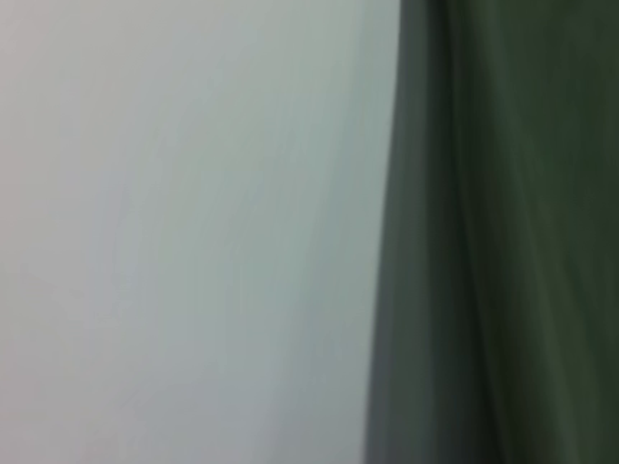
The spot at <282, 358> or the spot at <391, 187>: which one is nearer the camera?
spot at <282, 358>
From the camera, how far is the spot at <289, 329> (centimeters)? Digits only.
18.2
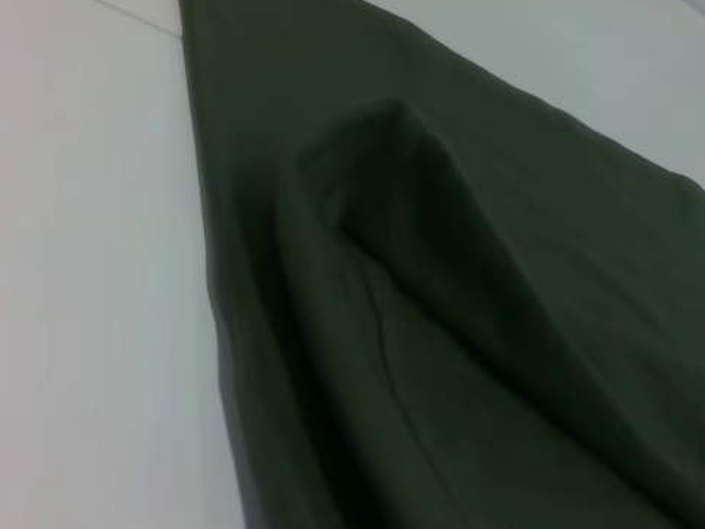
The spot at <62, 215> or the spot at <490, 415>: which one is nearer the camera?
spot at <62, 215>
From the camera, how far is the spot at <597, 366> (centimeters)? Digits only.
35.1
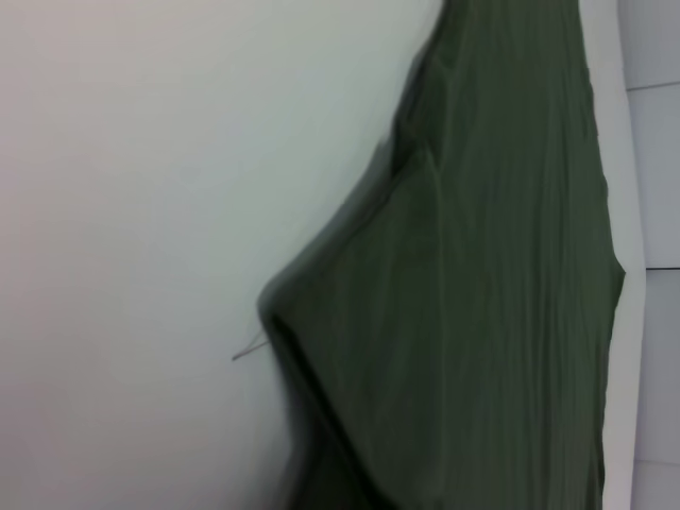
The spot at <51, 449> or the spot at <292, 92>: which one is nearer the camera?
spot at <51, 449>
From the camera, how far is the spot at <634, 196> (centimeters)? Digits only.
100.6
